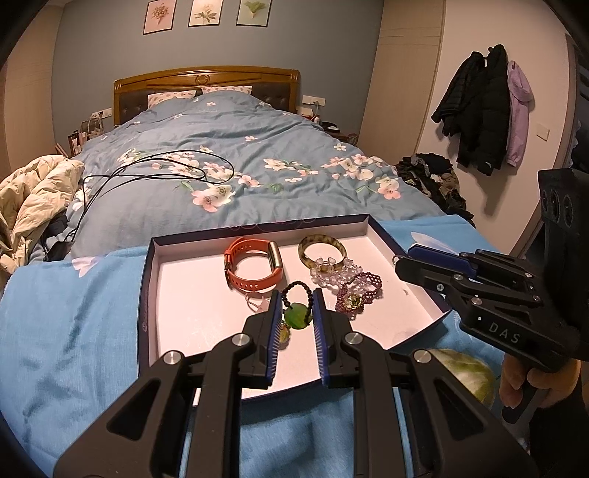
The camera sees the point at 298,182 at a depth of 68.1 cm.
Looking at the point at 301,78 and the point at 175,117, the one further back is the point at 301,78.
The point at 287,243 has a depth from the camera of 29.0 cm.
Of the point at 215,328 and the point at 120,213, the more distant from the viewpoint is the point at 120,213.
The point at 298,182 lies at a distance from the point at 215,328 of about 56.0 cm.
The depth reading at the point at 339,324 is 9.2 cm.
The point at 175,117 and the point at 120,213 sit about 110.5 cm from each other.
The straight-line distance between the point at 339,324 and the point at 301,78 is 242.1 cm.
